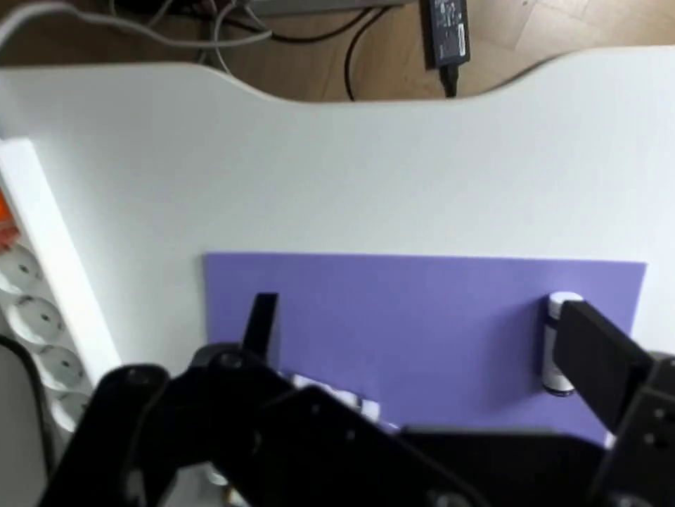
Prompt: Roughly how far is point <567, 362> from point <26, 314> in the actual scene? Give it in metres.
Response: 0.388m

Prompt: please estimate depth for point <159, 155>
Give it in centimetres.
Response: 36.6cm

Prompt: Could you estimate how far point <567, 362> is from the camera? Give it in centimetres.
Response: 15.4cm

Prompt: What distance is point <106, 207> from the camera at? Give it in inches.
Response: 15.0in

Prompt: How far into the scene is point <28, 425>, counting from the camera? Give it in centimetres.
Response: 45.6cm

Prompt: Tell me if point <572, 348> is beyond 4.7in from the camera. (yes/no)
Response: yes

